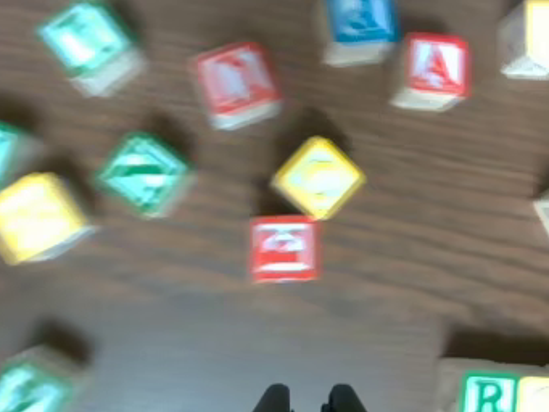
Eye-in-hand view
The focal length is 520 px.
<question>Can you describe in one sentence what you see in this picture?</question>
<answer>Colourful toy blocks in red, green, yellow and blue are scattered over a brown wood-grain surface, with the dark tips of a gripper showing at the bottom edge.</answer>
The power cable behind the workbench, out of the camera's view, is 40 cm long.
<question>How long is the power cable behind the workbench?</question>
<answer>The power cable is 40 cm long.</answer>
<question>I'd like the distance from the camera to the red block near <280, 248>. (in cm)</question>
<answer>24 cm</answer>
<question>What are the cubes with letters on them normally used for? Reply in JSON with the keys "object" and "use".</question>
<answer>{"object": "alphabet blocks", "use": "children's play, such as stacking and learning letters"}</answer>
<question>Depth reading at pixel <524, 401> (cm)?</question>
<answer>25 cm</answer>
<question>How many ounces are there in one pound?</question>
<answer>16 ounces</answer>
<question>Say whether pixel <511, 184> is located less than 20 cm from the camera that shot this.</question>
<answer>No</answer>
